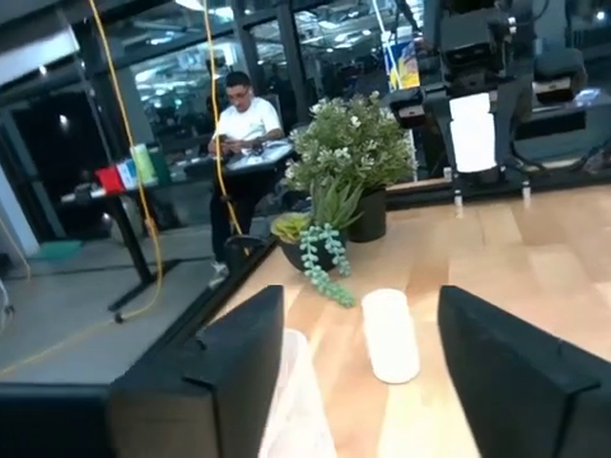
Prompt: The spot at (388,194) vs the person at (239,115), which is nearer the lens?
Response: the spot at (388,194)

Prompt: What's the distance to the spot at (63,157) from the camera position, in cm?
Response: 400.0 cm

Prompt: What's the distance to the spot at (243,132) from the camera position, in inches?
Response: 111.2 in

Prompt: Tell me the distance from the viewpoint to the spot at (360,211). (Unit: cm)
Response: 61.7 cm

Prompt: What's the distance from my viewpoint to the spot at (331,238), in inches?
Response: 21.4 in

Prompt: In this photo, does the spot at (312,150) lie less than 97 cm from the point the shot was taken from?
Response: yes

